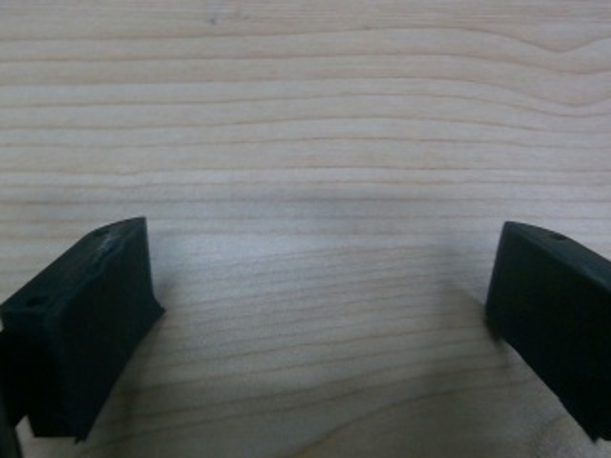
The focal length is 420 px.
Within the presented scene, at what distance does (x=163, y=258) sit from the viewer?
0.107 m

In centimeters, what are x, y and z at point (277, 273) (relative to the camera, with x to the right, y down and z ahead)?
(-0.7, 1.2, 10.6)

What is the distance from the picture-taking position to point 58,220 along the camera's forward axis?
111 millimetres

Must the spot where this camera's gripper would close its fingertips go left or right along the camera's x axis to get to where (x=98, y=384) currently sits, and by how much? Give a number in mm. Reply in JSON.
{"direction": "left", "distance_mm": 38}

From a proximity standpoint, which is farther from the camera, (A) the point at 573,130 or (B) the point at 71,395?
(A) the point at 573,130

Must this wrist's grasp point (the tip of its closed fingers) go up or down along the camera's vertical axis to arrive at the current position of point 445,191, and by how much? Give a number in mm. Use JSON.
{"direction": "up", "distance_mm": 18}

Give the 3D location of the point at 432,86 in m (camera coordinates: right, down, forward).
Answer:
(0.041, -0.046, 0.137)

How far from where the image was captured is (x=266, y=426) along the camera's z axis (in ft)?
0.297

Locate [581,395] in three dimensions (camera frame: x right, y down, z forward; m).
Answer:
(0.047, 0.028, 0.072)

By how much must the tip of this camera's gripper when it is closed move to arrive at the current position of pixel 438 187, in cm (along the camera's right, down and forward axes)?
(3.4, -1.9, 0.6)

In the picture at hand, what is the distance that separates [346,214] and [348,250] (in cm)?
1.1

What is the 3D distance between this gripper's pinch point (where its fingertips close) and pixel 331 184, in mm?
21

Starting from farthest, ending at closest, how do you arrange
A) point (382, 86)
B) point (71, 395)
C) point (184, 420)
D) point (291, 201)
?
1. point (382, 86)
2. point (291, 201)
3. point (184, 420)
4. point (71, 395)

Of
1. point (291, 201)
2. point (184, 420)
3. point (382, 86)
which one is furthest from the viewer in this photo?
point (382, 86)

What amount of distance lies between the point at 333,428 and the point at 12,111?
0.441ft

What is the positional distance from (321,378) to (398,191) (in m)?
0.055

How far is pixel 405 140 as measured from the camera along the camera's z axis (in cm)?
12.7

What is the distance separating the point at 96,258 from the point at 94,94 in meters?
0.086

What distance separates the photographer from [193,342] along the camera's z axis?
9.8 cm

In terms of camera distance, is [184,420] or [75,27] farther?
[75,27]

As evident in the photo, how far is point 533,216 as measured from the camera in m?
0.117

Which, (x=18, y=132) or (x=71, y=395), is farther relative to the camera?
(x=18, y=132)

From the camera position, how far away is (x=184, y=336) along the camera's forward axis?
0.098 meters

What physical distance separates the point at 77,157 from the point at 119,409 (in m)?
0.074

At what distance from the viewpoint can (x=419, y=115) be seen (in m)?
0.132

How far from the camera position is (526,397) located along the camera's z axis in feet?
0.315

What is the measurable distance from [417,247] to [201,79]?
3.44 inches
